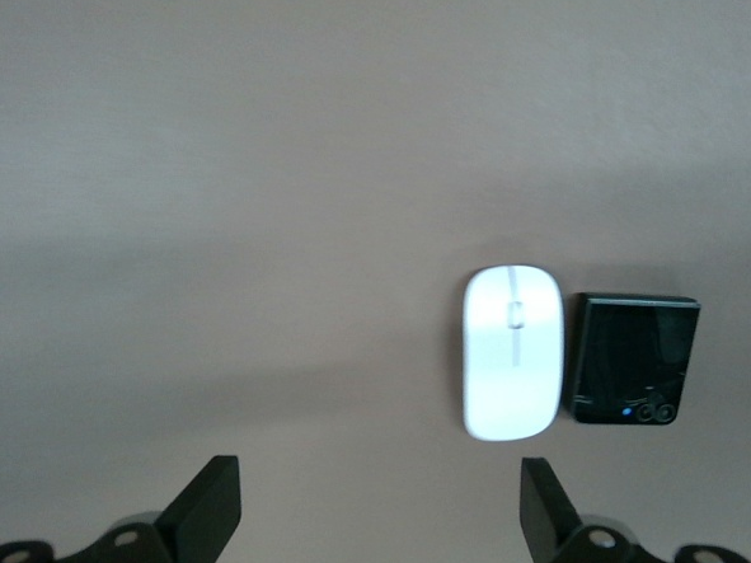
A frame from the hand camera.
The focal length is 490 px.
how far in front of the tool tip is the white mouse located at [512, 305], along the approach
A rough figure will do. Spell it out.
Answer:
five inches
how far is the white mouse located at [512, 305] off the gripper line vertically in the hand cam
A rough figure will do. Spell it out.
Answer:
up by two inches
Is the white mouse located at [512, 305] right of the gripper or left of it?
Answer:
right
